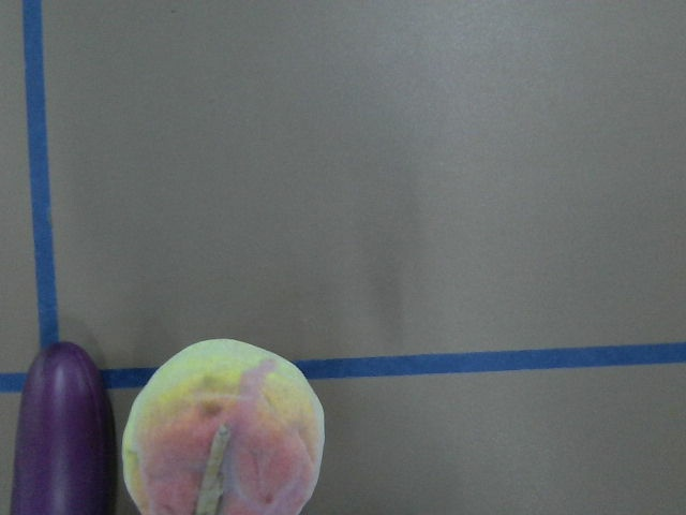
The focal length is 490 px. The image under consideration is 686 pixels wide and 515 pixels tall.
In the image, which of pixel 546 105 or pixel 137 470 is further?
pixel 546 105

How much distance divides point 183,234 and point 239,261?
0.032 metres

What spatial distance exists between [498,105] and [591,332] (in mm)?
122

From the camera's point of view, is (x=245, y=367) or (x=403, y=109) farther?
(x=403, y=109)

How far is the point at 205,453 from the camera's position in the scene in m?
0.181

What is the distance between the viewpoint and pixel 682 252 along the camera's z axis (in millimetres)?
245

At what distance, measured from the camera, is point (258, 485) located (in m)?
0.184

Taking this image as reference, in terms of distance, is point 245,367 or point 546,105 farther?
point 546,105

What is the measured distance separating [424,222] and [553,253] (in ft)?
0.215

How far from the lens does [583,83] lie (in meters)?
0.247

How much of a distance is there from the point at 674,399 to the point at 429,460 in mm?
125

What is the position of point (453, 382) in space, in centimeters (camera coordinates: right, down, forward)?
(5.5, 6.3, 24.6)

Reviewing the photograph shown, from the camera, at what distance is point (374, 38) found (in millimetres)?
250

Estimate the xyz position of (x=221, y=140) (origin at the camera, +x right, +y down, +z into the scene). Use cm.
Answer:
(-6.2, -5.9, 25.2)

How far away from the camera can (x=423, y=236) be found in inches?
9.76

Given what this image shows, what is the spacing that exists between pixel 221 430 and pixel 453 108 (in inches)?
7.21

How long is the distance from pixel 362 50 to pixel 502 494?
0.233 m

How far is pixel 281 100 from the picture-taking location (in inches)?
9.88

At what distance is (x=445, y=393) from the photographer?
0.809 feet

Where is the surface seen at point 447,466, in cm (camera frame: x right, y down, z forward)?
(5.2, 10.5, 24.6)

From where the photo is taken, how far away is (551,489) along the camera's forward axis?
245mm
